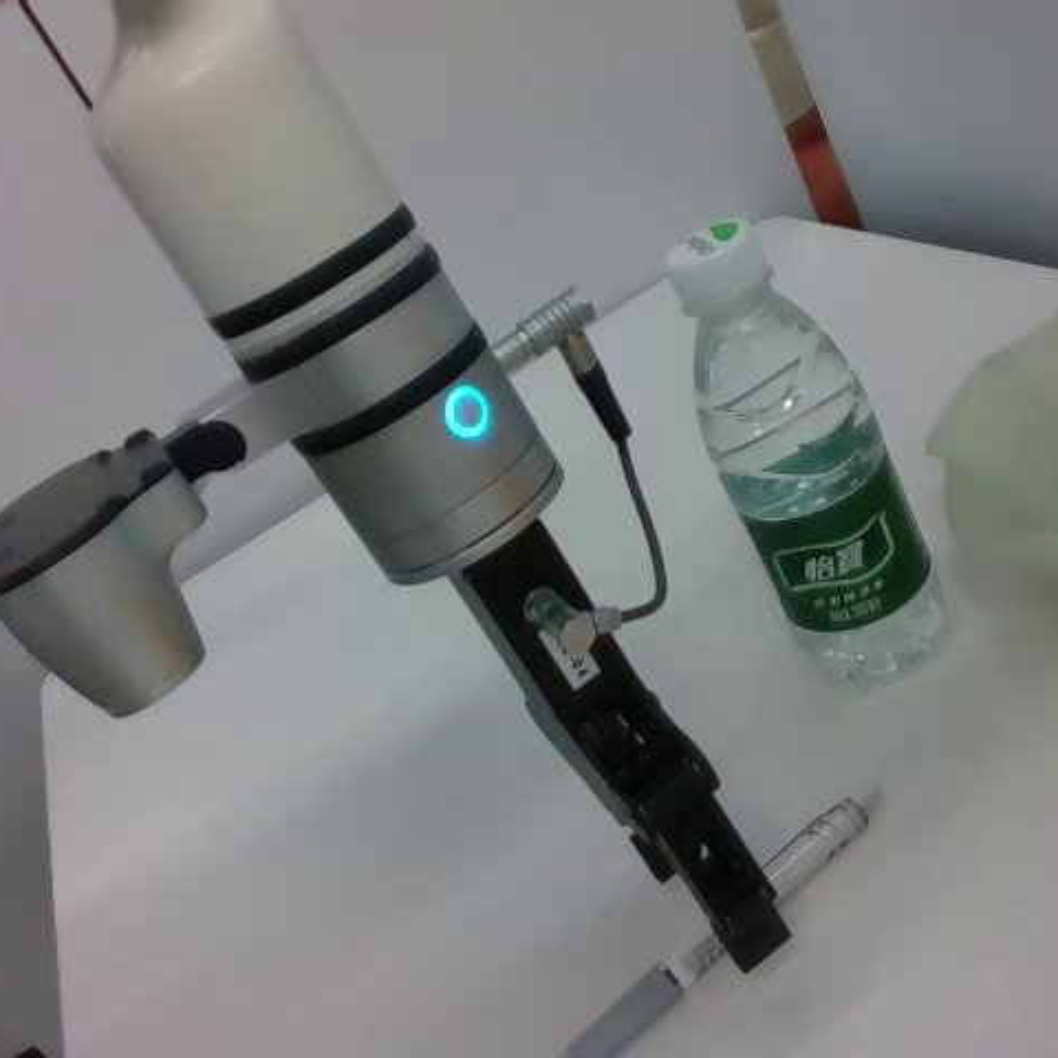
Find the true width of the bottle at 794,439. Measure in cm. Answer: 5.7
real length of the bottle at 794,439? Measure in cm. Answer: 18.0
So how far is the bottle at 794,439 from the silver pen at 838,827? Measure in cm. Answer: 13.1
